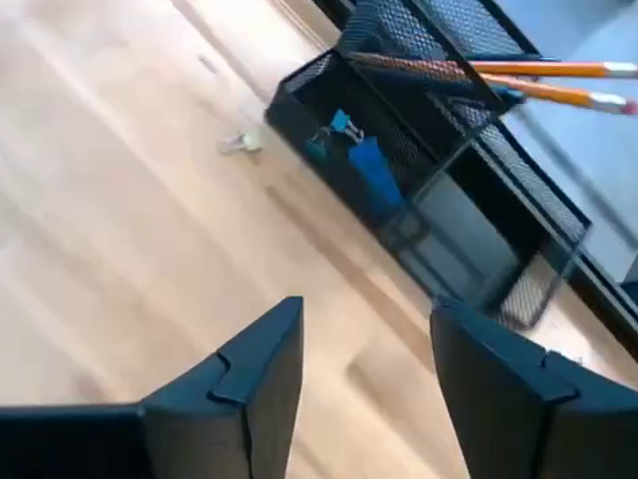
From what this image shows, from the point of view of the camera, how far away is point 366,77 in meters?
0.289

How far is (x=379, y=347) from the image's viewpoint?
0.865 feet

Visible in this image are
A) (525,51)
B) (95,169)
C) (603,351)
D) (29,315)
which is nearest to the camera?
(29,315)

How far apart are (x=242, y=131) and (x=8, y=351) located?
166 millimetres

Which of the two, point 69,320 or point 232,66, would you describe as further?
point 232,66

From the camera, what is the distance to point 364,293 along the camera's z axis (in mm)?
271

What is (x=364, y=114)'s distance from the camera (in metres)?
0.298

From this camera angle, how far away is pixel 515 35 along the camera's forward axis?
26.5cm

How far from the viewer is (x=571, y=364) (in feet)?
0.229

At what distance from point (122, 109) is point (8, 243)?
0.303ft

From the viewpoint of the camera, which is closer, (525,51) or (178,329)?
(178,329)

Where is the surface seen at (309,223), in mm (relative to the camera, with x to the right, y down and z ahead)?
(-6, -10, 272)

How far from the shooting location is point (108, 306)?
219 millimetres

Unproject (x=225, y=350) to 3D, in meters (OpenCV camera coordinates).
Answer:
(-0.016, 0.019, 0.076)

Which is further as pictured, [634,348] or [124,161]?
[634,348]

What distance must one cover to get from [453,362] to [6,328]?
0.204 m

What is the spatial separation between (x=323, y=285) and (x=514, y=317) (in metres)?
0.144

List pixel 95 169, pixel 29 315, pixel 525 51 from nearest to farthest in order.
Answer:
pixel 29 315 < pixel 95 169 < pixel 525 51

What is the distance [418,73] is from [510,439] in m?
0.246

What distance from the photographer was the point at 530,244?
0.328 m

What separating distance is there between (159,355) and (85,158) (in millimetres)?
111

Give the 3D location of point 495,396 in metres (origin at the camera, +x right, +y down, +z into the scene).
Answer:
(0.030, 0.027, 0.074)

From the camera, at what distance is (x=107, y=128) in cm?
24.6
